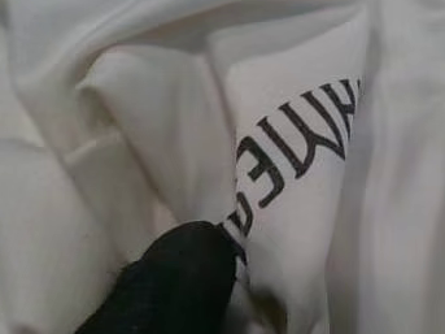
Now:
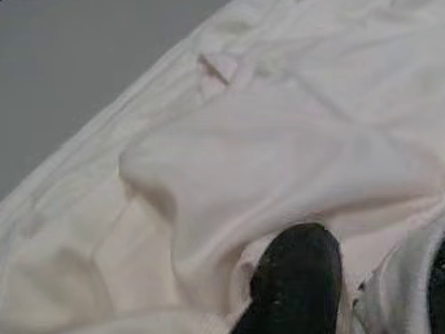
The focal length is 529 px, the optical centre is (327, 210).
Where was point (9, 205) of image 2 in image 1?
out of view
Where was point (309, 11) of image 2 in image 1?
out of view
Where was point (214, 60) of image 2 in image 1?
out of view
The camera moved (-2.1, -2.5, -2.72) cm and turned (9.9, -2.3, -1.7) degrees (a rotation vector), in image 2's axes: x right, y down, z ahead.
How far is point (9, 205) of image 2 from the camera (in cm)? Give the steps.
Same point in image 1: out of view, so can't triangulate
Depth by eye: about 29.2 cm
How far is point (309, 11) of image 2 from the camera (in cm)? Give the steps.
Same point in image 1: out of view, so can't triangulate
Depth by eye: about 29.9 cm
